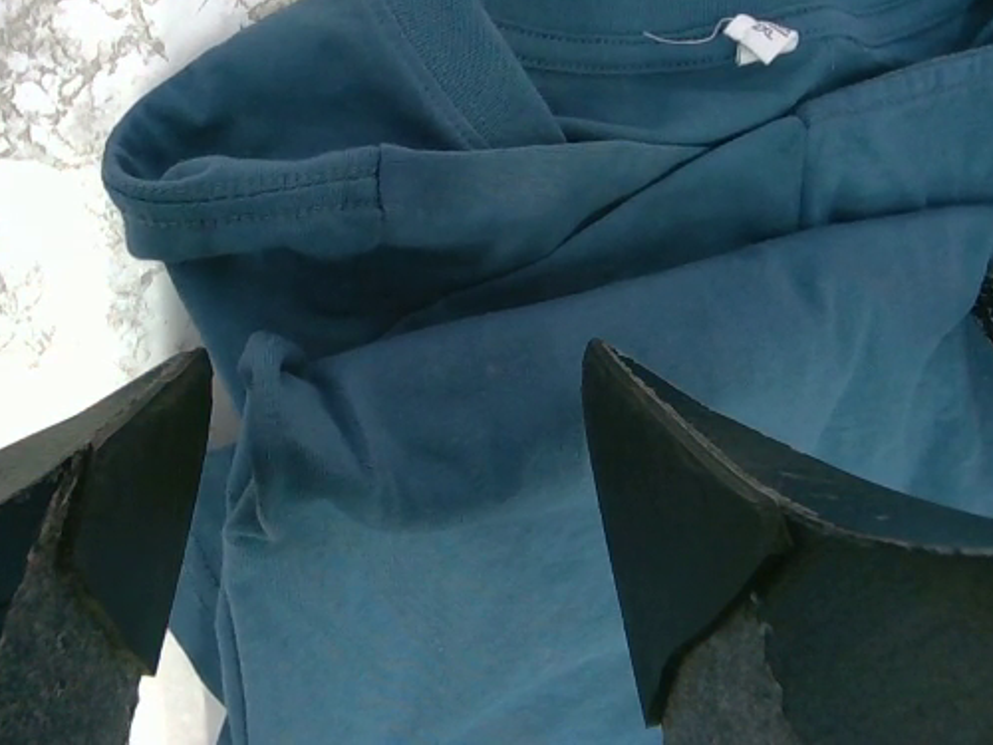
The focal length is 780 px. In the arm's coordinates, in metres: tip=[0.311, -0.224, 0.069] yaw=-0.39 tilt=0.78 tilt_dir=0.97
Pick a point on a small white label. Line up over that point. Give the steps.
Small white label: pixel (763, 40)
Where the gripper would land: (381, 353)
Offset right in the picture ≈ 0.104 m
Offset up in the picture ≈ 0.070 m
Picture right, in the arm's axes = (cos(yaw), sin(yaw)) = (cos(-0.39), sin(-0.39)) = (0.925, -0.380)
Picture up, in the arm's axes = (-sin(yaw), cos(yaw)) = (0.380, 0.925)
Move = offset right × picture right + offset up × picture up = 0.104 × (0.925, -0.380) + 0.070 × (0.380, 0.925) = (0.123, 0.025) m
Target = tip + move = (0.311, -0.224) + (0.123, 0.025) = (0.434, -0.199) m
Distance to move = √(0.123² + 0.025²) = 0.126 m
Lined up before the move (within 0.02 m)? 0.126 ≥ 0.02, so no
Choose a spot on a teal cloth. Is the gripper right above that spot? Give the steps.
Teal cloth: pixel (445, 173)
Where the gripper would land: (381, 353)
Offset right in the picture ≈ 0.017 m
Offset up in the picture ≈ 0.037 m
Picture right, in the arm's axes = (cos(yaw), sin(yaw)) = (cos(-0.39), sin(-0.39)) = (0.925, -0.380)
Picture up, in the arm's axes = (-sin(yaw), cos(yaw)) = (0.380, 0.925)
Move = offset right × picture right + offset up × picture up = 0.017 × (0.925, -0.380) + 0.037 × (0.380, 0.925) = (0.030, 0.028) m
Target = tip + move = (0.311, -0.224) + (0.030, 0.028) = (0.341, -0.196) m
Distance to move = √(0.030² + 0.028²) = 0.041 m
Lined up (within 0.02 m)? 0.041 ≥ 0.02, so no
